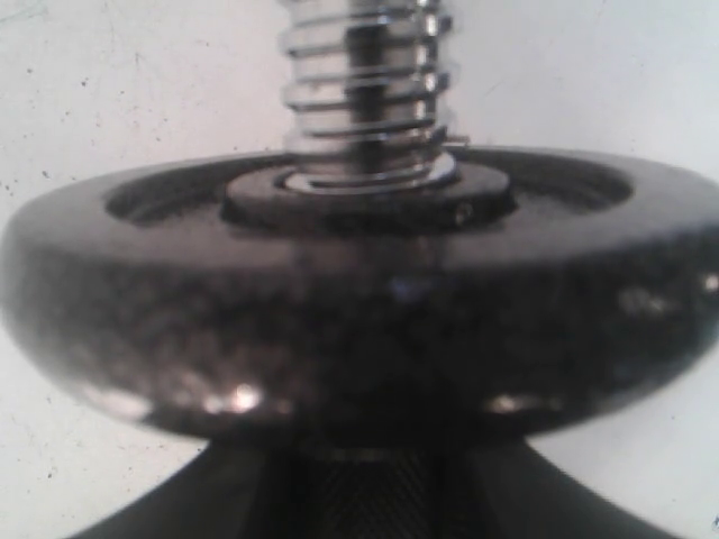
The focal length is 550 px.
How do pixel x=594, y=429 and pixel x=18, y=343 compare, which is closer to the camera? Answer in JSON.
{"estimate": "pixel x=18, y=343"}
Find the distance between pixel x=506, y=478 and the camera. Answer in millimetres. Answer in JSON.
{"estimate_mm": 67}
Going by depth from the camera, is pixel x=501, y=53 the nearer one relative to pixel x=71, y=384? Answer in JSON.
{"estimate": false}
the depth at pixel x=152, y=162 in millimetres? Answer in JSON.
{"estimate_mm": 130}
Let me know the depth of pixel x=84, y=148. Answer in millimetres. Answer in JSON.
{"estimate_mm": 126}
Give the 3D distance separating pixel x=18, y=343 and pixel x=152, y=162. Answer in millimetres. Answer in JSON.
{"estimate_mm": 51}
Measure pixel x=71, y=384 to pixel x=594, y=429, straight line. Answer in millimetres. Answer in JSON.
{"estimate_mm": 160}
